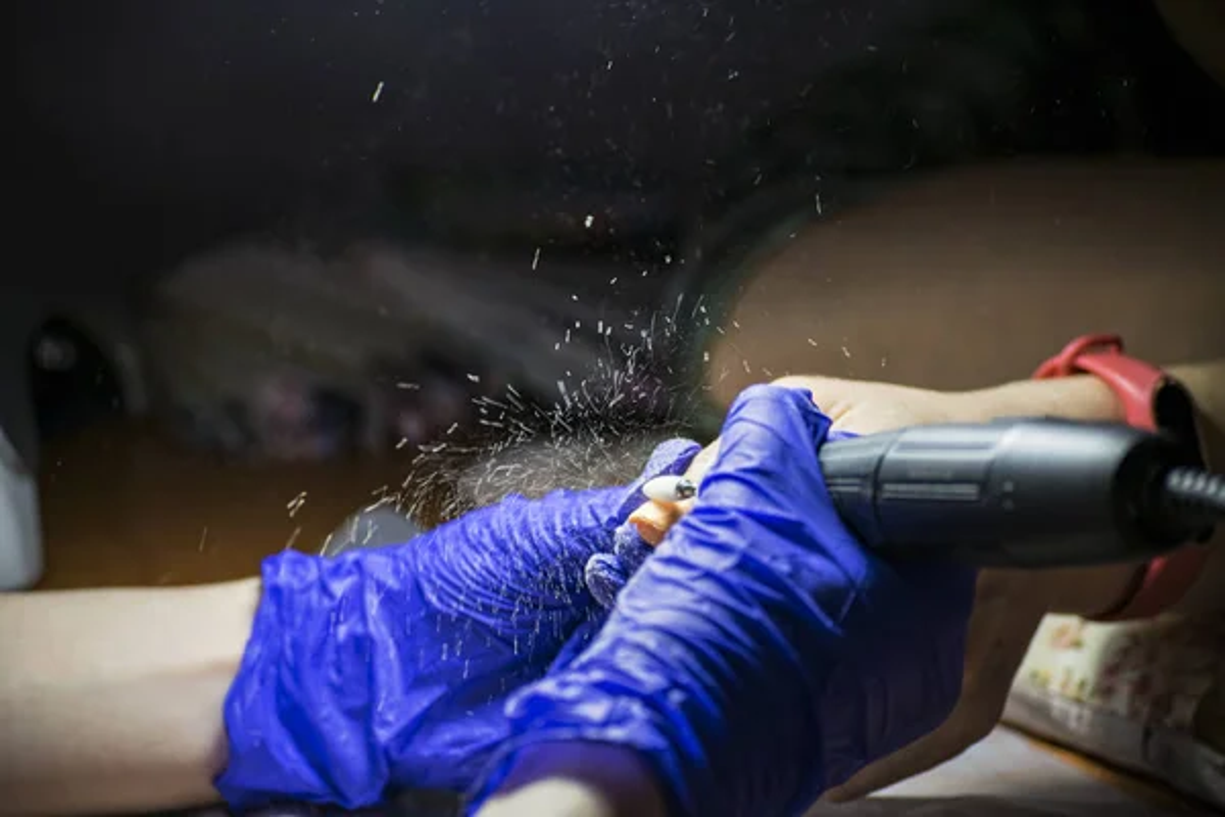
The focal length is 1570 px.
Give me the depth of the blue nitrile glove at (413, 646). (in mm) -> Approximately 519 millimetres.
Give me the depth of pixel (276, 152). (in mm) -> Approximately 510 millimetres.
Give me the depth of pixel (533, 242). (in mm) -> Approximately 516 millimetres.
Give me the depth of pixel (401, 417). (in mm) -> Approximately 512 millimetres.
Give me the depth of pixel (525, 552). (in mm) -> Approximately 494 millimetres.
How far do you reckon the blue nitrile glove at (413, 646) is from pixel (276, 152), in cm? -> 16.7 centimetres or so.
